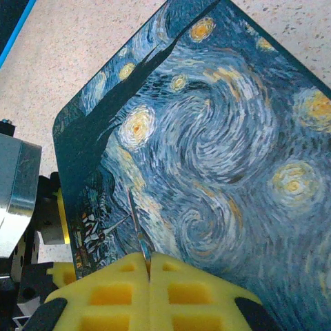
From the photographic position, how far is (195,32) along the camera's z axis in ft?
0.42

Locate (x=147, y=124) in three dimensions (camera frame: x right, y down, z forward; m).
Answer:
(-0.009, -0.020, 0.129)

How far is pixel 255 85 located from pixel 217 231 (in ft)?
0.18

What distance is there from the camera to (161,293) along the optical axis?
0.07 m

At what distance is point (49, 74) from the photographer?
15.10 inches

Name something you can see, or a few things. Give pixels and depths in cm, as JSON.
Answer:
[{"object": "blue starry-print tin", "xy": [220, 138], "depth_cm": 10.0}, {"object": "key", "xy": [134, 218], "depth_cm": 11.3}]

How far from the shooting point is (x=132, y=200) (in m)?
0.12

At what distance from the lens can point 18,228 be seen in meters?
0.12

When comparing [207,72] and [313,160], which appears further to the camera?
[207,72]

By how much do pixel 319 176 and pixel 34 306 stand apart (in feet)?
0.47

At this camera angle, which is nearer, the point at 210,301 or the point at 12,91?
the point at 210,301

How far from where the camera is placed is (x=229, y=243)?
0.286ft

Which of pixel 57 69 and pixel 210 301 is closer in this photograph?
pixel 210 301

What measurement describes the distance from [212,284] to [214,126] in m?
0.06

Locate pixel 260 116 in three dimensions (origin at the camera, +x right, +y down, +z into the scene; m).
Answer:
(0.032, -0.017, 0.095)

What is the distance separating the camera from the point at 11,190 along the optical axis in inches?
4.20

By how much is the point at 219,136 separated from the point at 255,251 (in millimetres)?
41

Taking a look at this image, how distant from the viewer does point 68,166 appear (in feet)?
0.51
